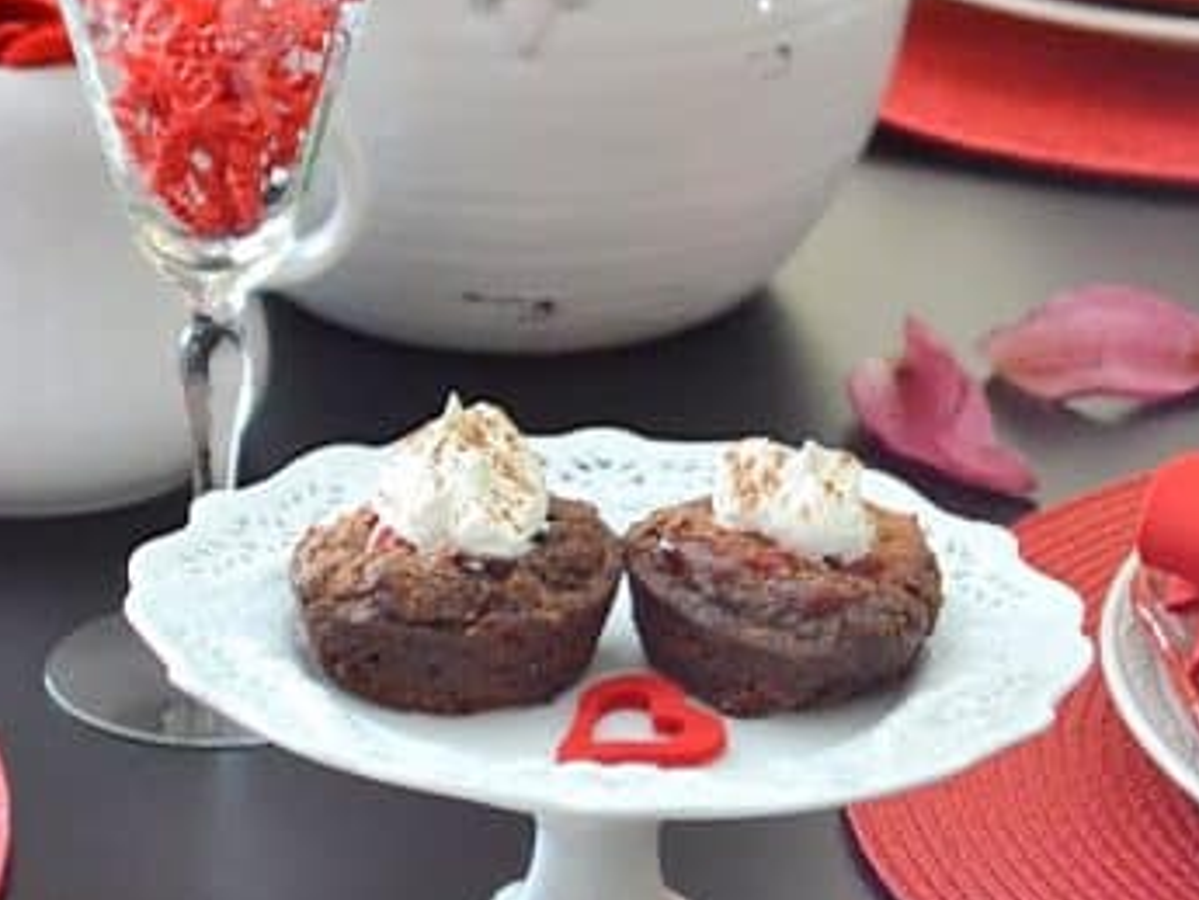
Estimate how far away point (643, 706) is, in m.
0.816
